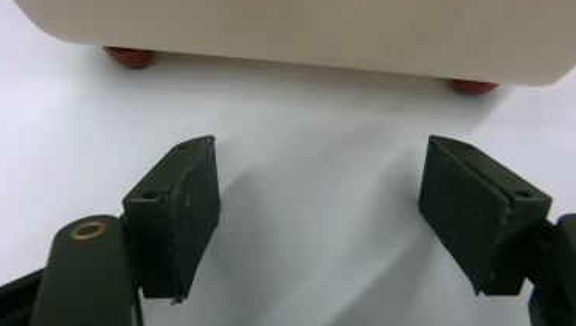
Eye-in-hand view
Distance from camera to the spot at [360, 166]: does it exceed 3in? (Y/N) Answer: Y
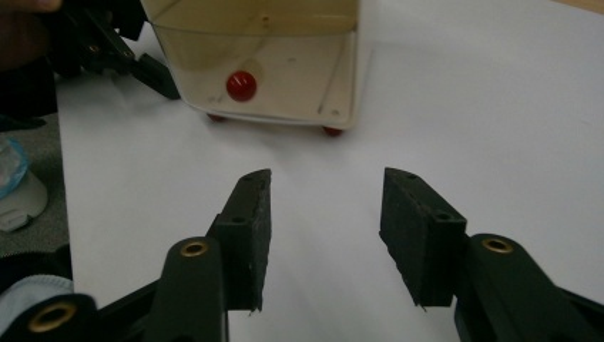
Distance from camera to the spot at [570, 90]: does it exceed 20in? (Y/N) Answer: N
